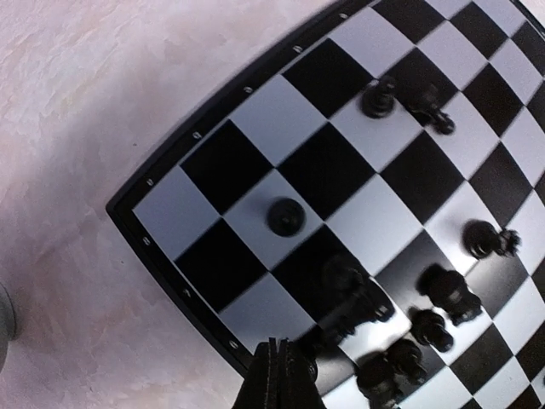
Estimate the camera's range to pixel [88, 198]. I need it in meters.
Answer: It's about 0.157 m away.
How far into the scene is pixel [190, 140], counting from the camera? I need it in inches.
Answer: About 5.3 in from the camera.
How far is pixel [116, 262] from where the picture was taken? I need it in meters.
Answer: Somewhere near 0.154 m.
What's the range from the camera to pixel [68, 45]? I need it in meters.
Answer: It's roughly 0.167 m from the lens.
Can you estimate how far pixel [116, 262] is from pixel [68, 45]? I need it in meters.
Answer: Approximately 0.166 m.
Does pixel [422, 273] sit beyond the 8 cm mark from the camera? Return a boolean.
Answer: true
